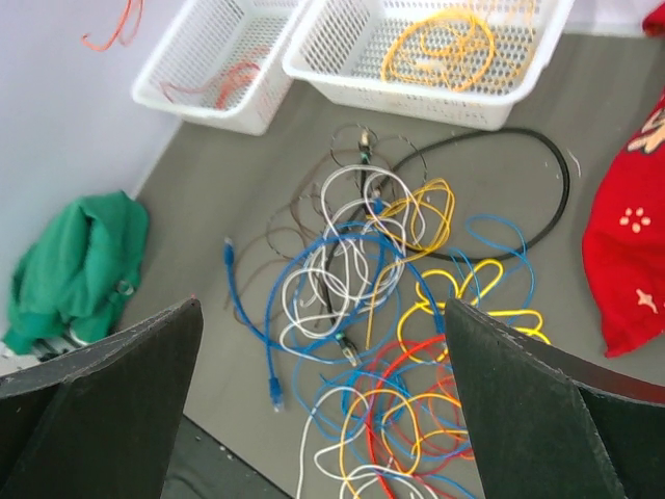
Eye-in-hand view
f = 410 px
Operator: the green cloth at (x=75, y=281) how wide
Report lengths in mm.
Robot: ~186 mm
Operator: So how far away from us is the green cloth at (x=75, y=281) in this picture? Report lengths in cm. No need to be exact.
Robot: ~60 cm
